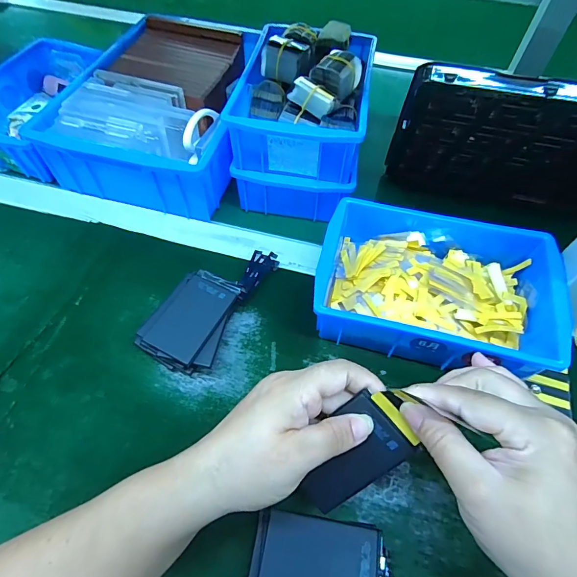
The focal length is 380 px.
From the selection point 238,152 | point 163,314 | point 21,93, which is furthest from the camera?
point 21,93

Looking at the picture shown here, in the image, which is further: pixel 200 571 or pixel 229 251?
pixel 229 251

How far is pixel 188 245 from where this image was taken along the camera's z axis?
41.9 cm

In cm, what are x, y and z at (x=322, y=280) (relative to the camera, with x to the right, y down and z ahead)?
(2.9, -0.6, 32.4)

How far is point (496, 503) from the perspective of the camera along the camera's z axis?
17.6 centimetres

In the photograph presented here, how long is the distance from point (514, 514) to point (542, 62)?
667 millimetres

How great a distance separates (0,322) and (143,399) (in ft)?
0.54

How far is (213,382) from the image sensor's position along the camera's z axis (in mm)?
337

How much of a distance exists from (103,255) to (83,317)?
0.07 meters

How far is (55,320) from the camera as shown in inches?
14.39

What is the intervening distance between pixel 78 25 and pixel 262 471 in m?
0.96

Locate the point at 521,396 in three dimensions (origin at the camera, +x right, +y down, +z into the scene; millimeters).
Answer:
(123, 57, 202)

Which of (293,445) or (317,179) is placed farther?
(317,179)

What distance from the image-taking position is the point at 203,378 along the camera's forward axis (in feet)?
1.11

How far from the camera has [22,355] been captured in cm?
34.6

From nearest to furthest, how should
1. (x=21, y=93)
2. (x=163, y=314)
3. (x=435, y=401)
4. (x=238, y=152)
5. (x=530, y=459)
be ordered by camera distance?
(x=530, y=459) → (x=435, y=401) → (x=163, y=314) → (x=238, y=152) → (x=21, y=93)

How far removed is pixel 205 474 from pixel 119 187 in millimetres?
351

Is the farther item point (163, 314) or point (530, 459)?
point (163, 314)

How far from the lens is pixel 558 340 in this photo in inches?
11.56

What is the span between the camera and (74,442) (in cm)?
30.6

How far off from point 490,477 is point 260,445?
11.1 centimetres

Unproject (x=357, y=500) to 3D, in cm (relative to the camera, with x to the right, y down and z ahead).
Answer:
(5.2, 15.9, 28.8)

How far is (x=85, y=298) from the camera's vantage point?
38.0cm
